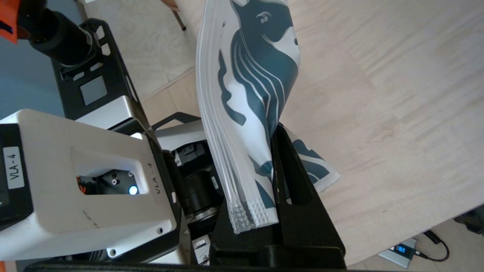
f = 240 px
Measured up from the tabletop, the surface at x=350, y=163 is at 0 cm.
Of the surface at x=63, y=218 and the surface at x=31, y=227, the surface at x=63, y=218 is lower.
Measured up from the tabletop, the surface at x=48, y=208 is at 6 cm.
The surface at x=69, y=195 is 3 cm above the tabletop.
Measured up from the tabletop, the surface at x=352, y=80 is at 0 cm.
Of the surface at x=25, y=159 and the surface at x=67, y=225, the surface at x=25, y=159 is higher.
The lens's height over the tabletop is 24 cm.
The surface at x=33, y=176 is 7 cm above the tabletop.
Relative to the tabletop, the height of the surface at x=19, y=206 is 8 cm.
